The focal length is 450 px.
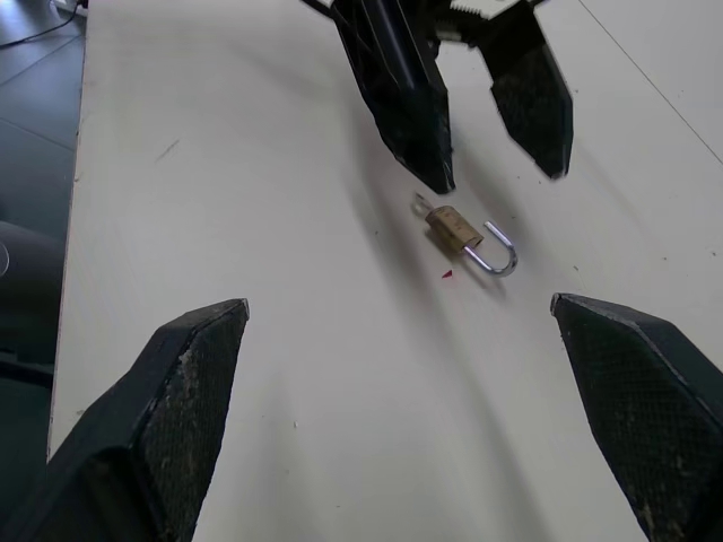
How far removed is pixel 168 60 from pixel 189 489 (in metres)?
0.264

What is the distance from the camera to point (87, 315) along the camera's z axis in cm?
17.9

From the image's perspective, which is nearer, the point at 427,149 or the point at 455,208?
the point at 427,149

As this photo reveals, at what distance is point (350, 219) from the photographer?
0.727 ft

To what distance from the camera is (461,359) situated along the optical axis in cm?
19.3

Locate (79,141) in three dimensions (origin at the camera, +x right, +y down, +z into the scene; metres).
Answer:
(-0.142, -0.066, 0.224)

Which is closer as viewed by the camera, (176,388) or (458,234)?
(176,388)

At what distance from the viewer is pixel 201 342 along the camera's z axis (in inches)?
3.03

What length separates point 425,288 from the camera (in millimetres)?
209

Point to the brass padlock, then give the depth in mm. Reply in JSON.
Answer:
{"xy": [458, 229], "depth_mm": 217}

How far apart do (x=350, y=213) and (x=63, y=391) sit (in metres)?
0.142

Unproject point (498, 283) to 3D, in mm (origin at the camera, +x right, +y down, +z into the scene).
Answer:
(69, 6, 216)

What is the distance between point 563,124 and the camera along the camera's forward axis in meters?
0.175

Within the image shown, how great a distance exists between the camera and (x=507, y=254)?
0.743ft

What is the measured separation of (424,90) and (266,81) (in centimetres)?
15.8

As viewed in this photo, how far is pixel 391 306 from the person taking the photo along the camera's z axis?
0.201 metres

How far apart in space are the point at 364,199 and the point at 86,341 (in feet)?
0.459

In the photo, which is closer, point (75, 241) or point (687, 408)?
point (687, 408)
